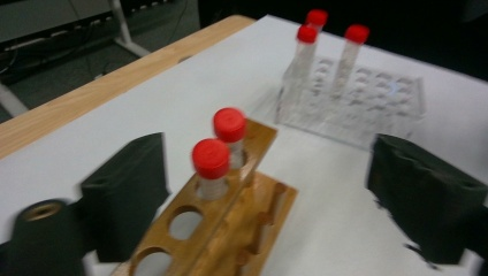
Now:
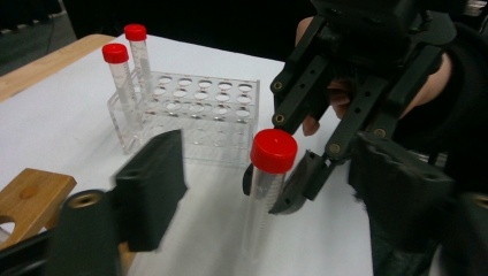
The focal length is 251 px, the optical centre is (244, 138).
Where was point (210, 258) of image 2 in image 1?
[353, 227]
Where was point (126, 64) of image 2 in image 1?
[311, 46]
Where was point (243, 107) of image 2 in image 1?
[403, 101]
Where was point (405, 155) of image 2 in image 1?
on the gripper
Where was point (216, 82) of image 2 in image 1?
[374, 74]
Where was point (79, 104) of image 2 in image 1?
[233, 74]
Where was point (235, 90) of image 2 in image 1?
[393, 84]
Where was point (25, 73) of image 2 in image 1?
[187, 43]
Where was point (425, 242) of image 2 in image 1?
on the gripper
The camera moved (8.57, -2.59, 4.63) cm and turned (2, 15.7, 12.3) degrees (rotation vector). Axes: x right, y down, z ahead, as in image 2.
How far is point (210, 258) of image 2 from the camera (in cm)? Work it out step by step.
In image 1: (353, 227)
Lens distortion: small
With the camera's turn undone = (353, 227) rotated by (-2, -15.7, -12.3) degrees = (295, 213)
Disparity in x = 295 - 210 = 85 px
Pixels from centre = 295 - 244 = 51 px
Depth = (focal length * move right - pixels from centre * move ahead) / disparity = (251 * 8.57 - 51 * 4.63) / 85 = (2151.07 - 236.13) / 85 = 1914.94 / 85 = 22.5 cm
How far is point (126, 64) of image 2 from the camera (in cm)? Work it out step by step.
In image 1: (311, 46)
Lens distortion: small
With the camera's turn undone = (311, 46) rotated by (-2, -15.7, -12.3) degrees = (222, 53)
Disparity in x = 222 - 126 = 96 px
Pixels from centre = 222 - 244 = -22 px
Depth = (focal length * move right - pixels from centre * move ahead) / disparity = (251 * 8.57 - (-22) * 4.63) / 96 = (2151.07 - (-101.86)) / 96 = 2252.93 / 96 = 23.5 cm
